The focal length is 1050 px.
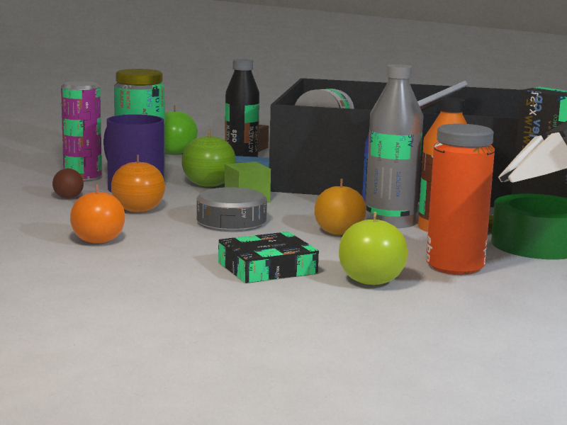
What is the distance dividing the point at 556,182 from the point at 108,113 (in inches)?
38.12

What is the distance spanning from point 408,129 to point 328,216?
144 millimetres

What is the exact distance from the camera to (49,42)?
3.049m

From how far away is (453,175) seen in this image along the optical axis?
107.8 centimetres

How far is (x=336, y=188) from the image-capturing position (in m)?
1.227

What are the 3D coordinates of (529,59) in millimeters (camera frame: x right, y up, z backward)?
(700, 436, -2974)

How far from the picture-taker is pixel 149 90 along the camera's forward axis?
1.458 meters

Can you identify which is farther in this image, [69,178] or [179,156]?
[179,156]

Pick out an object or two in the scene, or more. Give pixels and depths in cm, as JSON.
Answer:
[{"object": "block", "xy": [249, 177], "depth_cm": 135.1}, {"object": "mug", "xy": [133, 142], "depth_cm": 136.8}]

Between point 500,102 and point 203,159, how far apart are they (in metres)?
0.488

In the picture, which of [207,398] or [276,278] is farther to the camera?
[276,278]

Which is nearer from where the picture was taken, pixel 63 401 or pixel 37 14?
pixel 63 401

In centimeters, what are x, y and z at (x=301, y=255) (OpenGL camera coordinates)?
(1.9, -4.4, -108.5)

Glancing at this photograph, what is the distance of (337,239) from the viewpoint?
4.015 ft

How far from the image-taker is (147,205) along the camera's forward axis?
4.234ft

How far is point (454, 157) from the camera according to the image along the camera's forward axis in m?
1.073

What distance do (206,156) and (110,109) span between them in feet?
2.147

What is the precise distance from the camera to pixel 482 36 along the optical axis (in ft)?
11.676
